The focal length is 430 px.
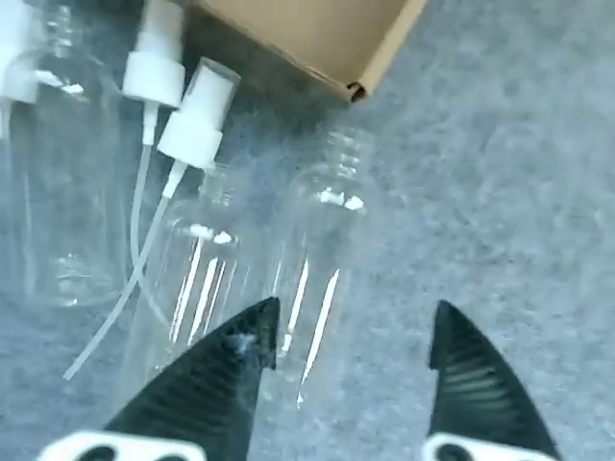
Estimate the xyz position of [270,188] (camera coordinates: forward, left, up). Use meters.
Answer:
(0.194, 0.021, 0.019)

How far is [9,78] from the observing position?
0.170 meters

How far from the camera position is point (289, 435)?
8.48 inches

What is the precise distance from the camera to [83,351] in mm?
208

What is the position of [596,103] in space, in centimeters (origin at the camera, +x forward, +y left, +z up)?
(18.7, -12.0, 5.5)

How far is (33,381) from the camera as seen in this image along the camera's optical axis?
0.691 feet

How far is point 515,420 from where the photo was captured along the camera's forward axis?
0.266 feet

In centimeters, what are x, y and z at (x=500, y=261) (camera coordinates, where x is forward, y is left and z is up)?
(19.9, -8.3, -1.4)

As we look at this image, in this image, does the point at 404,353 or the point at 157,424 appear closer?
the point at 157,424

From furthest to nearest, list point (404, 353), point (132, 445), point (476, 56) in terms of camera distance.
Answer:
point (404, 353)
point (476, 56)
point (132, 445)

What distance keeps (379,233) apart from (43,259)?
0.507 feet

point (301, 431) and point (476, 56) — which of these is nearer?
point (476, 56)

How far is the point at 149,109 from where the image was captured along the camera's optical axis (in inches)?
7.08

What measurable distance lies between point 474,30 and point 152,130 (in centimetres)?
14.2

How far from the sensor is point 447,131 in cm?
18.9

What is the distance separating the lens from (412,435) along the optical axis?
21.5 centimetres

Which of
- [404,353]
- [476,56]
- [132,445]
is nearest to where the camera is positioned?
[132,445]

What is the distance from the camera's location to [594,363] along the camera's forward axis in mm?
207

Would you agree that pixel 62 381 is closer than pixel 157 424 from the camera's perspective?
No

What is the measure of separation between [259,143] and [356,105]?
45 mm

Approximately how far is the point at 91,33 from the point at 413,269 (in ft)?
0.569

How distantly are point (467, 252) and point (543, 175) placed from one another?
0.153ft

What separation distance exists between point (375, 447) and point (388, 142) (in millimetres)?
149
